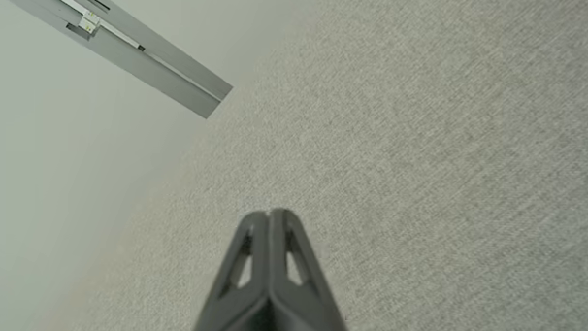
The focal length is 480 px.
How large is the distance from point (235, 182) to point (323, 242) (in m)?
0.112

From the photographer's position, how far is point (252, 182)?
12.10 inches

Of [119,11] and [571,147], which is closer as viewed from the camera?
[571,147]

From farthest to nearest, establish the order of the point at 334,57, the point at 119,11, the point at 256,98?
the point at 119,11, the point at 256,98, the point at 334,57

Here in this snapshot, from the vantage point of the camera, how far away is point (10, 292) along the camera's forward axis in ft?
3.093

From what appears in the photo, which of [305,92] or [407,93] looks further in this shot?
[305,92]

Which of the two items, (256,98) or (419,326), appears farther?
(256,98)

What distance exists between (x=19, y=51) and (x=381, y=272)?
687 mm

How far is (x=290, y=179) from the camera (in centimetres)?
27.8

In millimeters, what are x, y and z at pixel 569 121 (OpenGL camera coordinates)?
(95, 15, -174)

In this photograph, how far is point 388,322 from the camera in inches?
7.34

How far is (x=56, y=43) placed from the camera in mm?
686

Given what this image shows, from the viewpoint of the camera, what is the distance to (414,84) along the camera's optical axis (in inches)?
9.47

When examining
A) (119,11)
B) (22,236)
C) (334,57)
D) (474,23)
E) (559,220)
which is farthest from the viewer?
(22,236)

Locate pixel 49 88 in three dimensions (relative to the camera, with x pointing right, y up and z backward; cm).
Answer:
(-38.0, 12.0, -72.2)

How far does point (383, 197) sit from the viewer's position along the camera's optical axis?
8.58 inches

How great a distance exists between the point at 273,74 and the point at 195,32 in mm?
388

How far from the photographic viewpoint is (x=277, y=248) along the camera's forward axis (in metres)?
0.087

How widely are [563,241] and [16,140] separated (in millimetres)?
811

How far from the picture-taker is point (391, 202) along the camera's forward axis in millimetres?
213

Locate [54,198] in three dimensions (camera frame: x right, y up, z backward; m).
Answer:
(-0.434, -0.060, -0.834)

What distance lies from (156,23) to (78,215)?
1.310ft

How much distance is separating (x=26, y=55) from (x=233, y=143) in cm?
49.9
